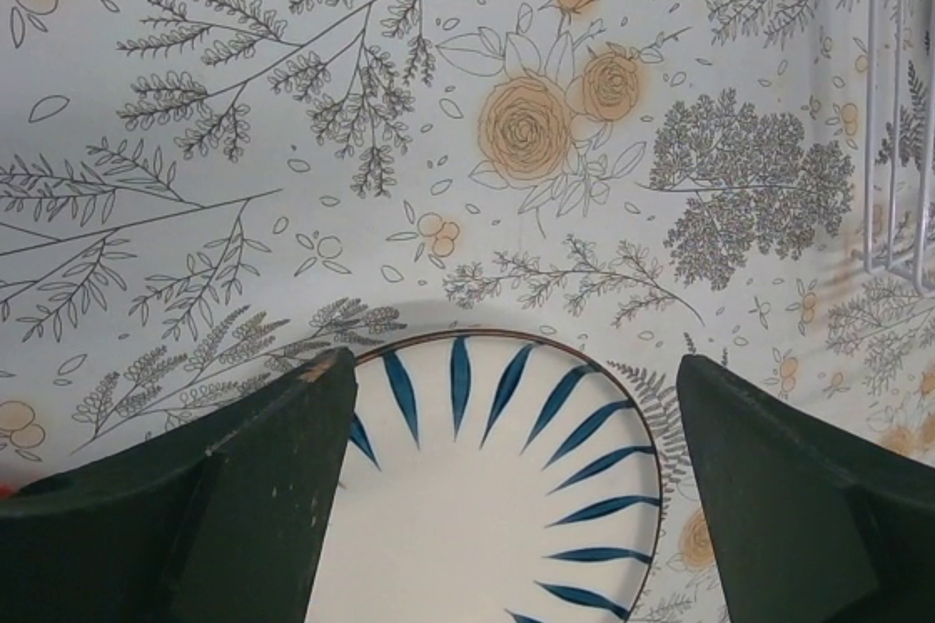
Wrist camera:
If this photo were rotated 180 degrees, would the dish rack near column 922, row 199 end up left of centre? Yes
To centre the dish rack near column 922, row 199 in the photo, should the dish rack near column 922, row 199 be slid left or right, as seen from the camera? Left
